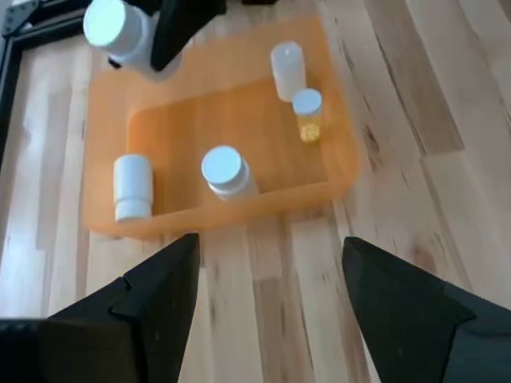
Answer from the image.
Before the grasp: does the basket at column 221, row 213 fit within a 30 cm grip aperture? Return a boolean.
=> True
